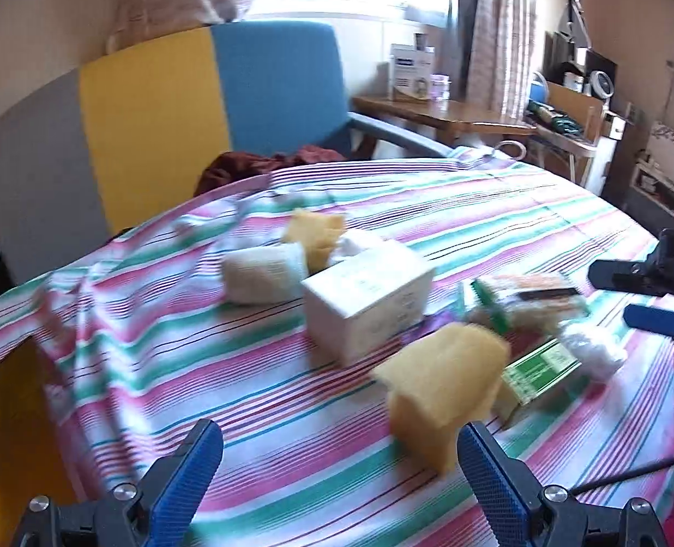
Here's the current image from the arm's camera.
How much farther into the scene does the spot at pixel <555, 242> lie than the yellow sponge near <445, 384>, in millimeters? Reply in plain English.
The spot at pixel <555, 242> is farther by 262 mm.
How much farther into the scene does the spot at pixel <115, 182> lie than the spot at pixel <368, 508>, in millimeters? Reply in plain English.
The spot at pixel <115, 182> is farther by 572 mm.
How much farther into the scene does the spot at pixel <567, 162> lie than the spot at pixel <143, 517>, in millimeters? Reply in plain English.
The spot at pixel <567, 162> is farther by 1542 mm.
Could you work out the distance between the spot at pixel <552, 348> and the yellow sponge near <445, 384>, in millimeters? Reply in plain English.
The distance is about 133 mm.
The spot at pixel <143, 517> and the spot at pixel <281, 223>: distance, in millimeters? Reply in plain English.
I'd say 371 mm.
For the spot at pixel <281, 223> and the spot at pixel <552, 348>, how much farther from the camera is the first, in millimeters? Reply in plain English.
195 mm farther.
